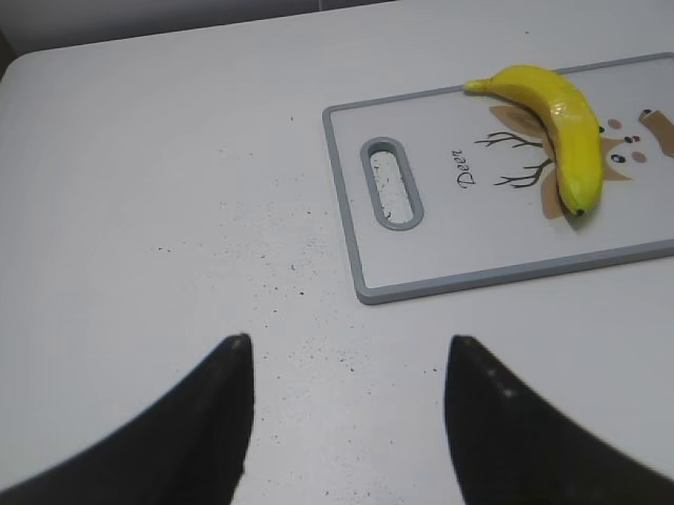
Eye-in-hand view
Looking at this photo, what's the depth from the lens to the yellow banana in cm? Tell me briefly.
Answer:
About 42.8 cm.
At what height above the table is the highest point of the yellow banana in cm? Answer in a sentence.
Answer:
It reaches 4.1 cm.
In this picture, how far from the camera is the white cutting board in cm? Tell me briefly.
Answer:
Depth: 40.7 cm.
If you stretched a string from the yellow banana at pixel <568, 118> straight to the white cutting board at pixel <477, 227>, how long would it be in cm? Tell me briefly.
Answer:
12.2 cm
